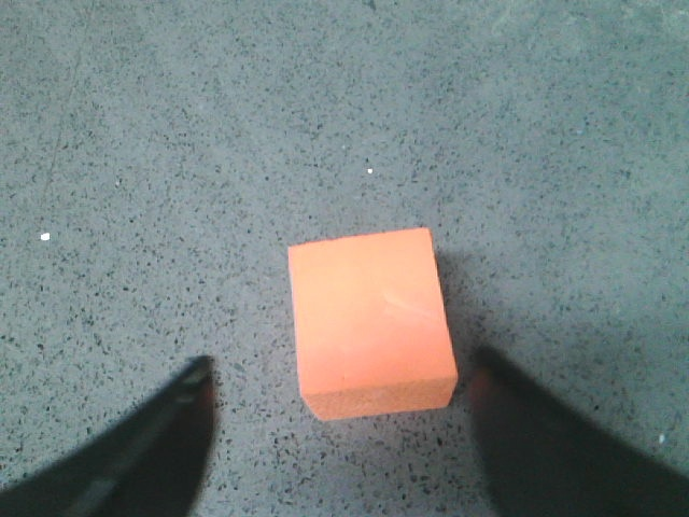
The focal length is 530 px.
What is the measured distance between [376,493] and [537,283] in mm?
128

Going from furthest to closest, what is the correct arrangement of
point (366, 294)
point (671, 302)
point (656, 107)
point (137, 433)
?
point (656, 107) → point (671, 302) → point (366, 294) → point (137, 433)

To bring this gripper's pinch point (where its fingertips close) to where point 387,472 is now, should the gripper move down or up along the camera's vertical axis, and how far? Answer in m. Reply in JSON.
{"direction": "down", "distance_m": 0.067}

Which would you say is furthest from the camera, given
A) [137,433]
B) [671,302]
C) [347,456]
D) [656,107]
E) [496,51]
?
[496,51]

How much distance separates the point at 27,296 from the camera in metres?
0.290

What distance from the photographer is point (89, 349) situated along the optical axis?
273 millimetres

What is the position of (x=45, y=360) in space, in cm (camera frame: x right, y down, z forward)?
(-15.0, 5.8, 27.2)

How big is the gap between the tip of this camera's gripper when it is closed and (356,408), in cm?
11.5

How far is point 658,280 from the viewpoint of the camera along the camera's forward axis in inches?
10.43

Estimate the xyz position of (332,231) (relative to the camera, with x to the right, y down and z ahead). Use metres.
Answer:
(-0.005, -0.008, 0.295)

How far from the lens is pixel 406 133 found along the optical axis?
0.322 metres

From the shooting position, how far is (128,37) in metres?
0.383

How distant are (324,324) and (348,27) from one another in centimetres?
24.6

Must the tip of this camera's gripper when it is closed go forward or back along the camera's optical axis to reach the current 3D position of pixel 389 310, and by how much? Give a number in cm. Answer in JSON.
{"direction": "forward", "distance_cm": 8.8}

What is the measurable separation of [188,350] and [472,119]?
21.0 centimetres

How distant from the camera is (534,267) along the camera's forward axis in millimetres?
274

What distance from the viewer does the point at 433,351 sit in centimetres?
19.6

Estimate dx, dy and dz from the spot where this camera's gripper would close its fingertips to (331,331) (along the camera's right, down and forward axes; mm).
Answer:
(-7, 1, 86)

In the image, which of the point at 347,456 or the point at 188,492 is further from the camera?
the point at 347,456

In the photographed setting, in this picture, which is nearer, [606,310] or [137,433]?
[137,433]

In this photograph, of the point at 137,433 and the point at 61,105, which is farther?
the point at 61,105

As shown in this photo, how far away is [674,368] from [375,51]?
0.830 feet

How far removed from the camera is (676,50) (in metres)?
0.335

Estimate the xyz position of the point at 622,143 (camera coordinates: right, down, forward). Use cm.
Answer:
(16.1, -5.8, 30.5)

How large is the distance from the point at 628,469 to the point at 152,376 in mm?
236

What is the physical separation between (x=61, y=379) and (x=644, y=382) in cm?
27.7

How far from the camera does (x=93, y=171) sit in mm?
328
